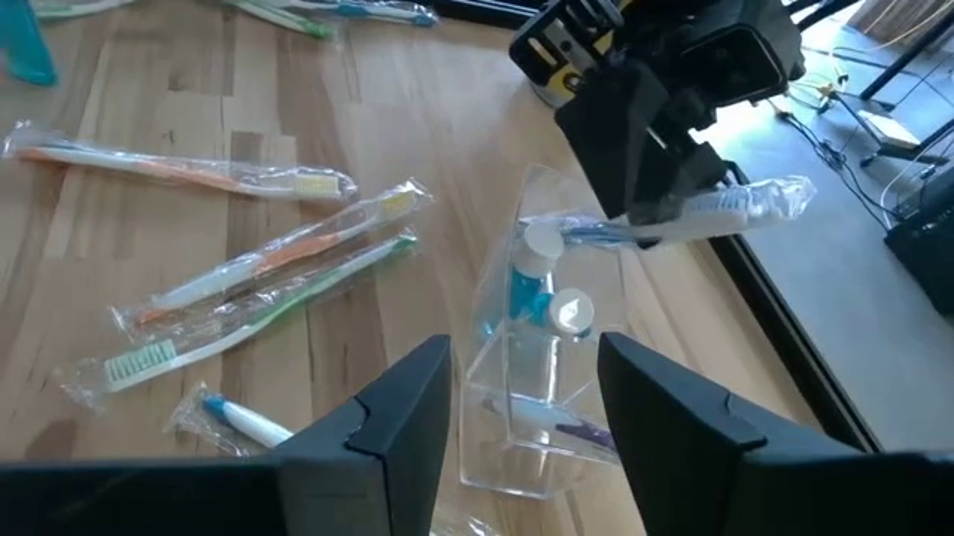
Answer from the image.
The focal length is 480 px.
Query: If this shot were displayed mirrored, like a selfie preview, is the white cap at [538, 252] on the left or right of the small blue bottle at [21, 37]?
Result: left
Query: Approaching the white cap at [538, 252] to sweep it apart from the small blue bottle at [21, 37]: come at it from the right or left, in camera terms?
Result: left
